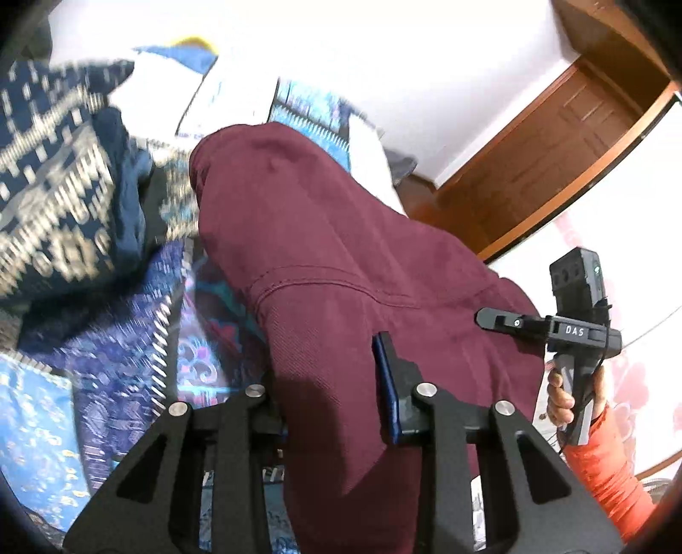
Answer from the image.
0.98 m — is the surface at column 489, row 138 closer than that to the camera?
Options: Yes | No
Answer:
No
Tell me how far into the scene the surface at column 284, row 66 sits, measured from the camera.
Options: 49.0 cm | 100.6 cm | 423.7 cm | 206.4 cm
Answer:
100.6 cm
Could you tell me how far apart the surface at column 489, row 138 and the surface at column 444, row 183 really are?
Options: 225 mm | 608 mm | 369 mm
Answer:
608 mm
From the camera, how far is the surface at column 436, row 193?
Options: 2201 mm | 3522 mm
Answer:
2201 mm
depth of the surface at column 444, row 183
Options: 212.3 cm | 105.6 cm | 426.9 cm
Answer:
212.3 cm
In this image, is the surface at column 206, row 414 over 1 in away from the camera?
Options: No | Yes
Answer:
Yes
